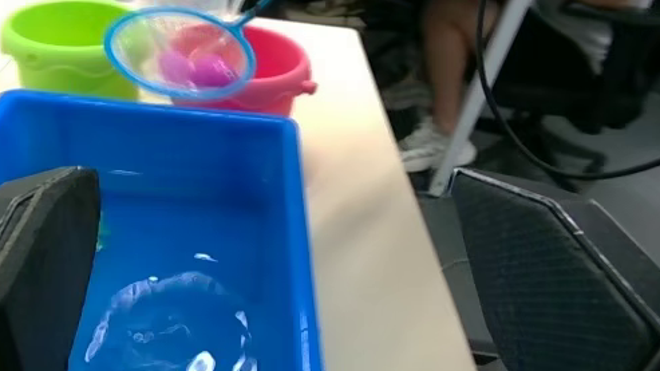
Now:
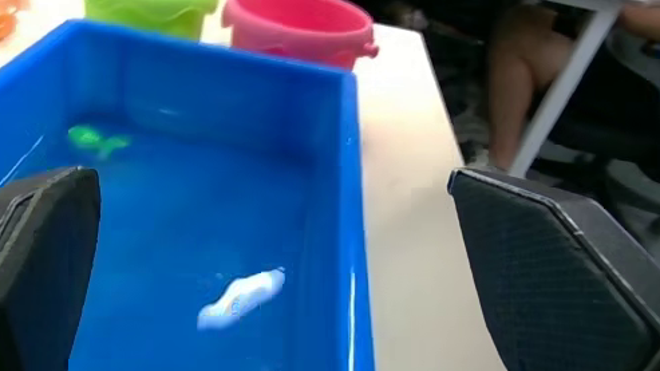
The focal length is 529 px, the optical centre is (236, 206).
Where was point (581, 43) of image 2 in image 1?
[509, 8]
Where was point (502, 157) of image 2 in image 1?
[445, 121]
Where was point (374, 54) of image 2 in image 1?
[312, 91]
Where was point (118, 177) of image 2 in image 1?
hidden
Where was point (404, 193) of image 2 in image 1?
[353, 220]
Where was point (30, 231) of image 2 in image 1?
on the gripper
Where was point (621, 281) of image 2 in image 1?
on the gripper
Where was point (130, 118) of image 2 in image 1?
hidden
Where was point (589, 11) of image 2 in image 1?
out of view
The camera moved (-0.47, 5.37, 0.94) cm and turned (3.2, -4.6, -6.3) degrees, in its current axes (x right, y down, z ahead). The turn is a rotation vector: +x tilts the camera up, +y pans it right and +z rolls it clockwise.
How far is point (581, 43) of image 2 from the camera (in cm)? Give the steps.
Same point in image 1: (509, 8)
Lens distortion: too large to triangulate
Estimated depth ≈ 119.4 cm
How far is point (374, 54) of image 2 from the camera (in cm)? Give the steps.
Same point in image 1: (312, 91)
Lens distortion: small
Corrected for the turn = (312, 91) rotated by (-3.2, 4.6, 6.3) degrees = (366, 131)
Parallax in y = 131 - 54 = 77 px
Pixels from centre = 131 - 206 = -75 px
Depth = (focal length × move down - pixels from centre × move ahead) / parallax = (529 × 5.37 - (-75) × 0.94) / 77 = (2840.73 - (-70.5)) / 77 = 2911.23 / 77 = 37.8 cm
